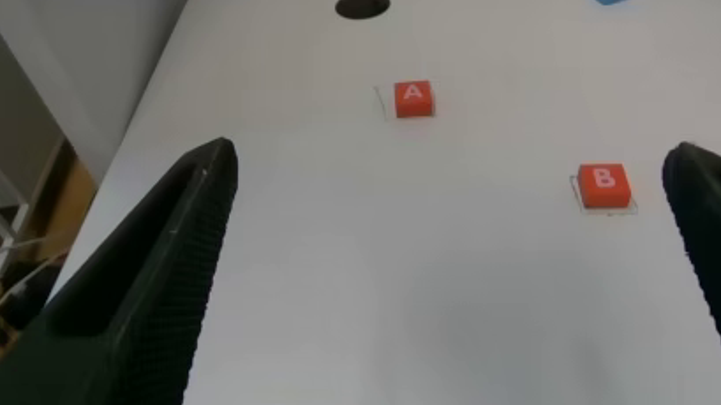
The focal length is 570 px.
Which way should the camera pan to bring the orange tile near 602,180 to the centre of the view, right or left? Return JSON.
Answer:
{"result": "right"}
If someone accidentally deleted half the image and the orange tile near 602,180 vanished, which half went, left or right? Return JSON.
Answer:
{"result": "right"}
